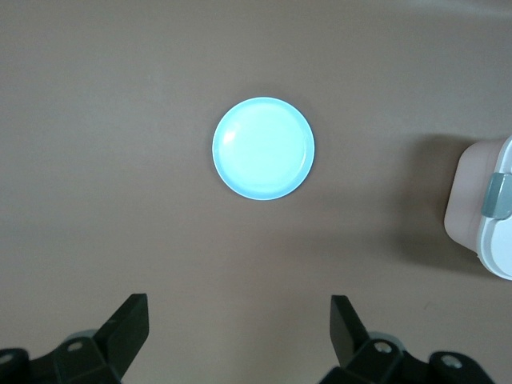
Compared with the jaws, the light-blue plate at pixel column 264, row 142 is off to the right.
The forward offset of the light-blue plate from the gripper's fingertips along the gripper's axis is 0.424 m.
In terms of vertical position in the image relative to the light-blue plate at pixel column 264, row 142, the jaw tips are further down.
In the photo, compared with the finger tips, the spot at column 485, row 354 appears lower.
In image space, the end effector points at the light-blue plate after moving up.
